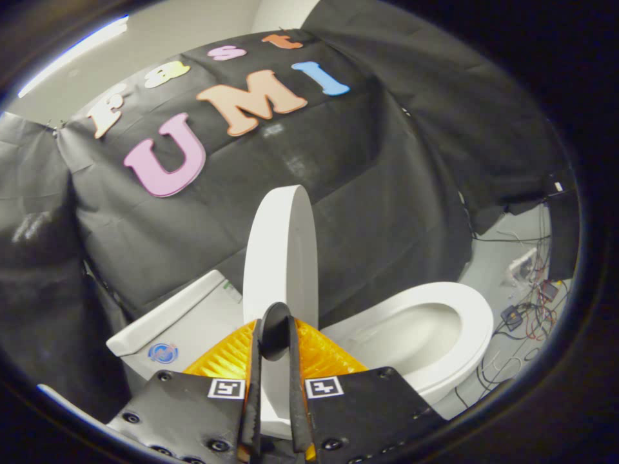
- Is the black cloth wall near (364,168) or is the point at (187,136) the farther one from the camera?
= black cloth wall near (364,168)
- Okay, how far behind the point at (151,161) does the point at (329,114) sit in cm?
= 17.9
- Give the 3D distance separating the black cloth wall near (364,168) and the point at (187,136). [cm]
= 67.5
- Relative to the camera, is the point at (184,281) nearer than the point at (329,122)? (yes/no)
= Yes.
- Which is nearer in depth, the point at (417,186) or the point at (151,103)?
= point at (151,103)
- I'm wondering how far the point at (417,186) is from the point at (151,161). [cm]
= 108.9
